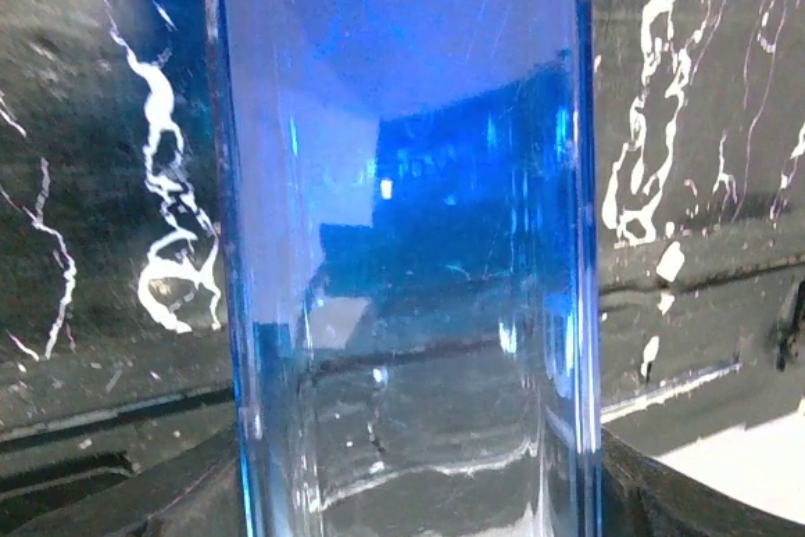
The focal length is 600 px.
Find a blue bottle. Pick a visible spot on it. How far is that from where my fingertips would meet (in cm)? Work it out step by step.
Where the fingertips would meet: pixel (422, 410), depth ≈ 14.9 cm
Blue bottle: pixel (404, 107), depth ≈ 8.7 cm
Forward = object depth - fingertip depth = 8.7 - 14.9 = -6.2 cm
Right of the fingertips ≈ -0.2 cm
Down from the fingertips ≈ -5.1 cm
Distance = √(forward² + right² + down²) = √((-6.2)² + (-0.2)² + (-5.1)²) = 8.0 cm
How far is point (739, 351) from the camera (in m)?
0.399
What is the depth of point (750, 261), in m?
0.369
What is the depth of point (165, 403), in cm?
23.1
